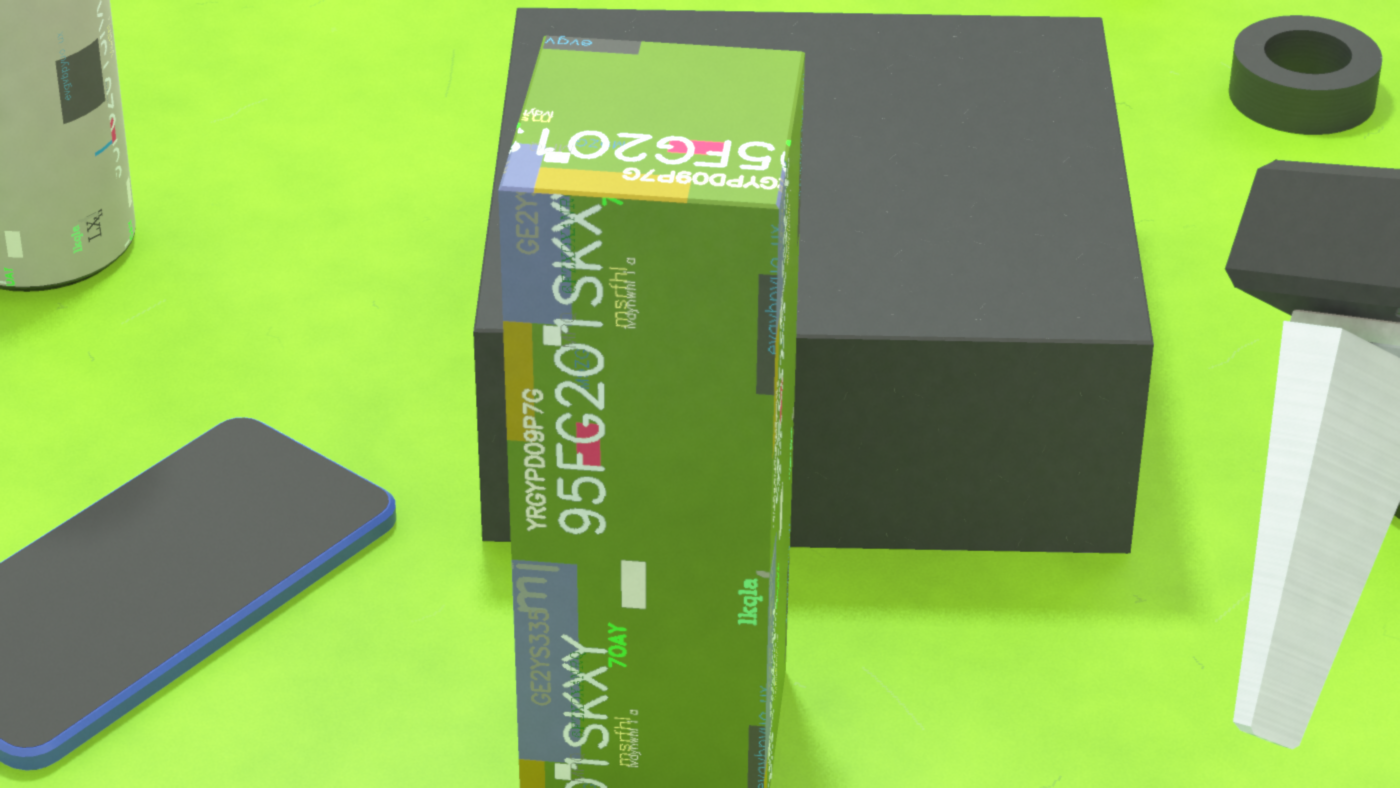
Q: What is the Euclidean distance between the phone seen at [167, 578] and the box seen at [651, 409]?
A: 222mm
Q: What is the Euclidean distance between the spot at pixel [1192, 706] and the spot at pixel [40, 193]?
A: 412mm
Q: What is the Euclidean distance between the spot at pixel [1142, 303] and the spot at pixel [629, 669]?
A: 205mm
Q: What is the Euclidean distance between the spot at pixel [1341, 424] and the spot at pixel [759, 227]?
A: 141mm
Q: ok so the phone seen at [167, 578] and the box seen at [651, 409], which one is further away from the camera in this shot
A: The phone
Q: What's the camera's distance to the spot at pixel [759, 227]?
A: 755mm
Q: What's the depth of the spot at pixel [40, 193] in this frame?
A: 1056mm
